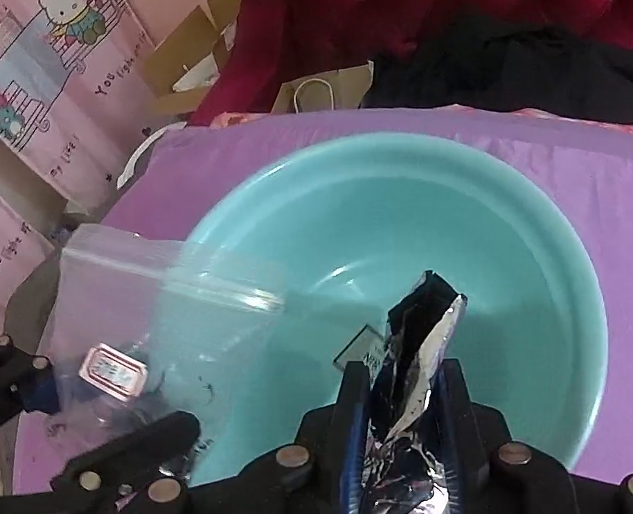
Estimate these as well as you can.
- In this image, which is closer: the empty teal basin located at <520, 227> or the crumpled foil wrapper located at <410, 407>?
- The crumpled foil wrapper
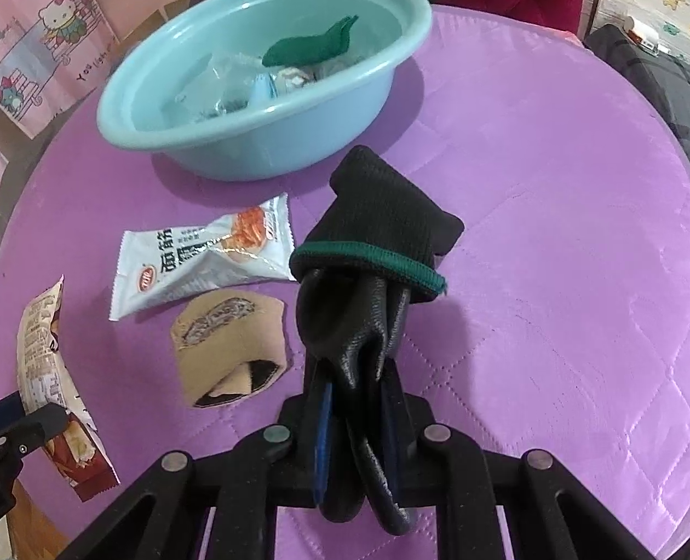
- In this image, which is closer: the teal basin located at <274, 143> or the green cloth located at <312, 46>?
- The teal basin
